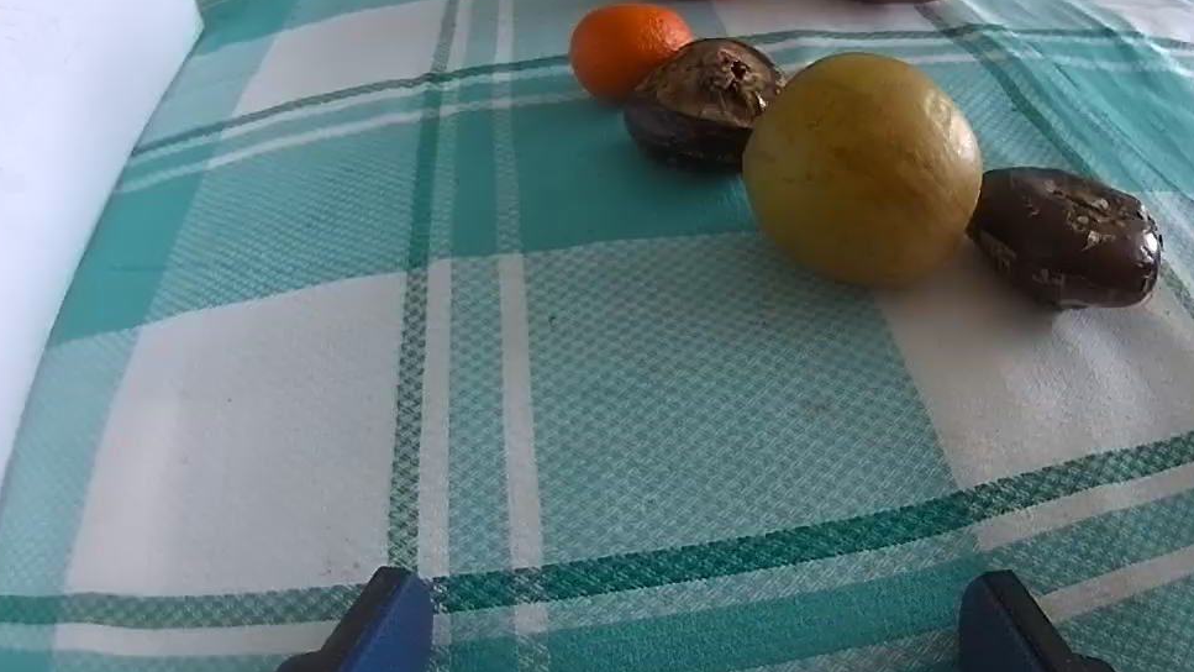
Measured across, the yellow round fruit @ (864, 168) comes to 1.8 in.
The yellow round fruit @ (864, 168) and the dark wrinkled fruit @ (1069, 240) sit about 1.8 in from each other.
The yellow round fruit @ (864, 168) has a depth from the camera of 5.2 in.
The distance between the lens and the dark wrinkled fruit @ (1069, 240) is 5.4 in.
